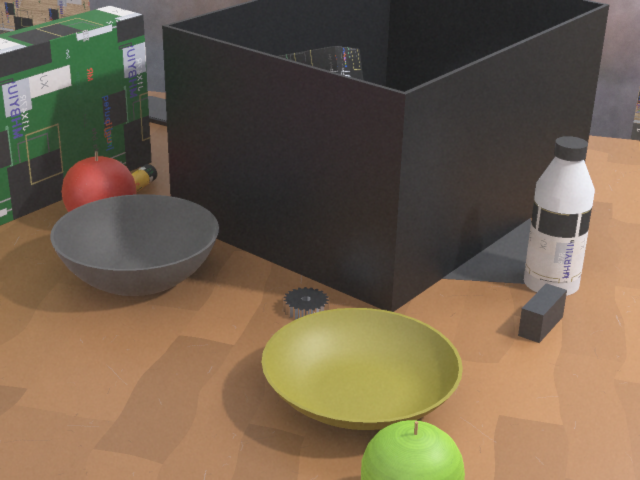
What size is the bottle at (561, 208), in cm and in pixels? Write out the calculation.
Real size ≈ 14.6 cm
Edge pixels: (551, 284), (572, 137)
Size in the image = sqrt((572 - 551)^2 + (284 - 137)^2) = 148 px
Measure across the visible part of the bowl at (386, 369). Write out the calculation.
Real size ≈ 16.3 cm
Edge pixels: (263, 369), (462, 369)
Size in the image = 462 - 263 = 199 px
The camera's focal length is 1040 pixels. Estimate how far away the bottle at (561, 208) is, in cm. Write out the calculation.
Depth = focal length * real size / size in the image = 1040 * 14.6 / 148 = 102.6 cm
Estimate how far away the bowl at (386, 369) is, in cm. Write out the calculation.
Depth = focal length * real size / size in the image = 1040 * 16.3 / 199 = 85.2 cm
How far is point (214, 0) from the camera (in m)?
1.676
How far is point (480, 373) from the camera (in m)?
0.908
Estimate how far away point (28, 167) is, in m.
1.139
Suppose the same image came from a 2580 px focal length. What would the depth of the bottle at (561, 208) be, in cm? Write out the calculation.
Depth = focal length * real size / size in the image = 2580 * 14.6 / 148 = 254.5 cm
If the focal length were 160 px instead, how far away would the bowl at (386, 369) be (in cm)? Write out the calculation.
Depth = focal length * real size / size in the image = 160 * 16.3 / 199 = 13.1 cm
